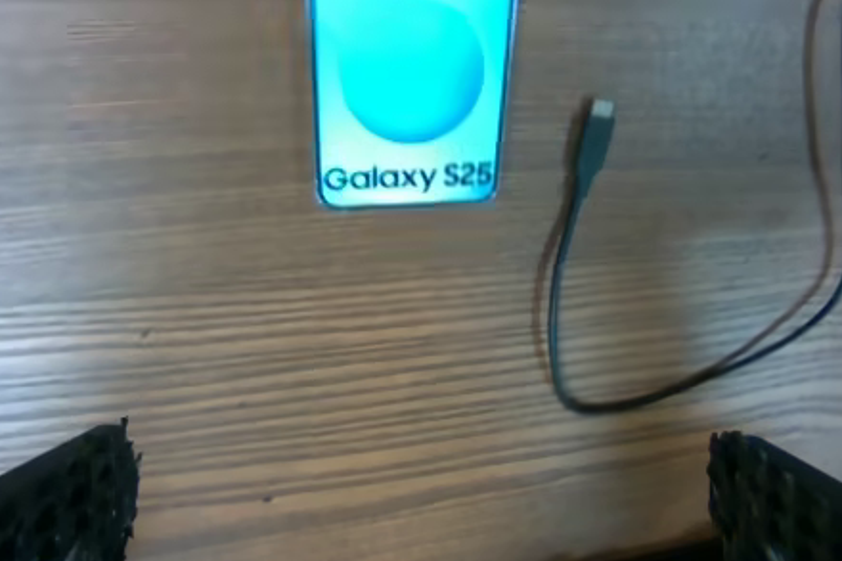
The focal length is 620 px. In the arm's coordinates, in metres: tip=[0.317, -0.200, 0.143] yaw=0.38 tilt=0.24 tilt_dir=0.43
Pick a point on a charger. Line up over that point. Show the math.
Charger: at (592, 148)
Where the gripper would land: (336, 164)
Gap right in the image ~ 0.103 m
Gap up in the image ~ -0.003 m
Image right, in the arm's axes = (cos(yaw), sin(yaw)) = (cos(0.38), sin(0.38)) = (0.929, 0.371)
Image up, in the arm's axes = (-sin(yaw), cos(yaw)) = (-0.371, 0.929)
Move = gap right * image right + gap up * image up = 0.103 * (0.929, 0.371) + (-0.003) * (-0.371, 0.929) = (0.097, 0.035) m
New position = tip + move = (0.317, -0.200) + (0.097, 0.035) = (0.414, -0.165) m
Length of the move = sqrt(0.097**2 + 0.035**2) = 0.103 m
Lined up before the move (within 0.02 m)? 0.103 >= 0.02, so no
